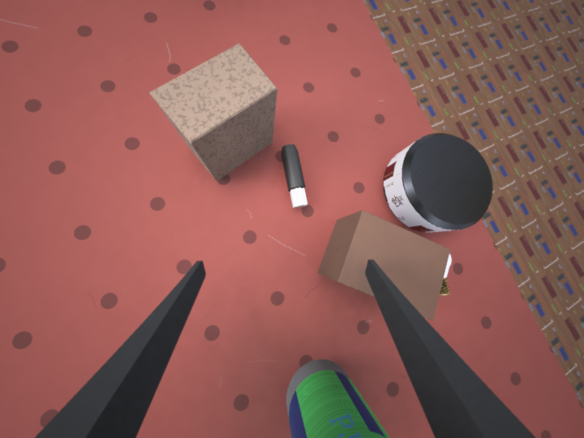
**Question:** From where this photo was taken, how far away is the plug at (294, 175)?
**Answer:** It's about 17 cm away.

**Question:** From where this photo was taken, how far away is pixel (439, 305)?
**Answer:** It's about 19 cm away.

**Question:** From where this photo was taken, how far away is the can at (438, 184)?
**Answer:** It's about 16 cm away.

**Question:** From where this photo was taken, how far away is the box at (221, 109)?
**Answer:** It's about 11 cm away.

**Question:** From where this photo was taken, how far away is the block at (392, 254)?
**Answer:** It's about 13 cm away.

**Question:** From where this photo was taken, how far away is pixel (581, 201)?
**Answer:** It's about 134 cm away.

